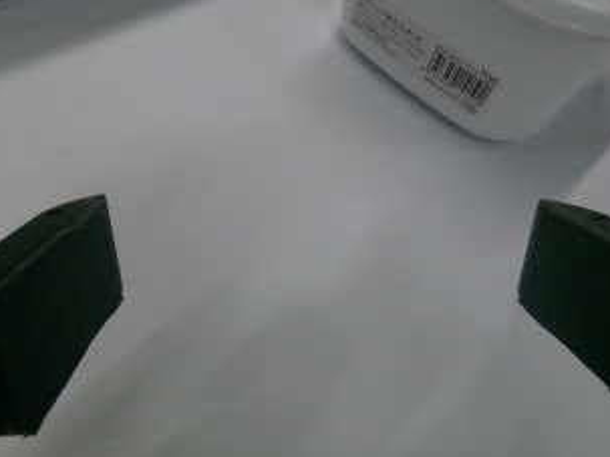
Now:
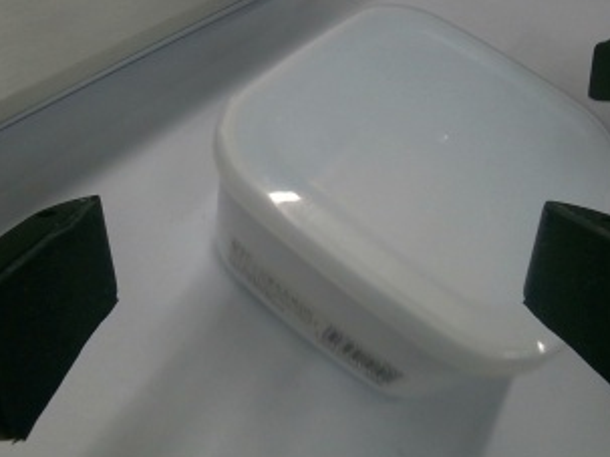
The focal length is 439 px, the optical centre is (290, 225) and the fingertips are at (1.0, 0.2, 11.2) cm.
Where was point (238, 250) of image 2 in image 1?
out of view
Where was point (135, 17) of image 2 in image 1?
out of view
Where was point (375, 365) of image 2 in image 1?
[472, 81]
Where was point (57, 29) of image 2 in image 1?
out of view
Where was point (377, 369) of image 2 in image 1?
[474, 87]
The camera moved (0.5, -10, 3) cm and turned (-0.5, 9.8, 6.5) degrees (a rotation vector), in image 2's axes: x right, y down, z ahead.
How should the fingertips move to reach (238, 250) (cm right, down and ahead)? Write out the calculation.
In image 1: out of view, so can't triangulate
Depth by eye ≈ 15.8 cm
Right of the camera = (x - centre x) × depth / focal length = (238 - 290) × 15.8 / 439 = -1.9 cm
Down from the camera = (y - centre y) × depth / focal length = (250 - 225) × 15.8 / 439 = 0.9 cm
From the fingertips = (right, down, depth) - fingertips = (-1.9, 0.9, 15.8) - (1.0, 0.2, 11.2) = (-2.9, 0.7, 4.6) cm
Between the fingers? no
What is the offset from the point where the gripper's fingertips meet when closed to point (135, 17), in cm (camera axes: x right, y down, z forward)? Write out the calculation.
In image 1: out of view, so can't triangulate
Depth by eye ≈ 21.8 cm
Right of the camera ≈ -7.7 cm
Down from the camera ≈ -10.5 cm
From the fingertips = (right, down, depth) - fingertips = (-7.7, -10.5, 21.8) - (1.0, 0.2, 11.2) = (-8.7, -10.7, 10.6) cm
Between the fingers? no
